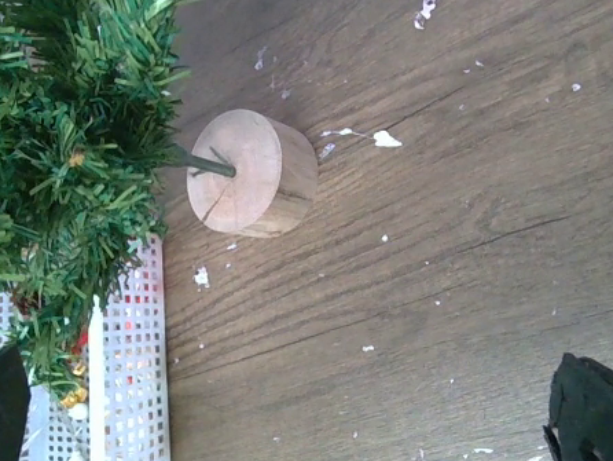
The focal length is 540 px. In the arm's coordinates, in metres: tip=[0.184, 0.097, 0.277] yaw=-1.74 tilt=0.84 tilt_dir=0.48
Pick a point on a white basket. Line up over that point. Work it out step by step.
White basket: at (132, 445)
Spot straight below the gripper: (563, 330)
Error right in the image ≈ -0.295 m
Error up in the image ≈ -0.090 m
Image right, in the arm's axes = (cos(yaw), sin(yaw)) = (cos(-1.74), sin(-1.74)) = (-0.168, -0.986)
Image up, in the arm's axes = (-sin(yaw), cos(yaw)) = (0.986, -0.168)
Move = error right · image right + error up · image up = -0.295 · (-0.168, -0.986) + (-0.090) · (0.986, -0.168) = (-0.039, 0.306) m
Goal = tip + move = (0.184, 0.097) + (-0.039, 0.306) = (0.145, 0.403) m
Distance to move = √((-0.039)² + 0.306²) = 0.308 m
Lined up to begin with (within 0.02 m)? 0.308 ≥ 0.02, so no
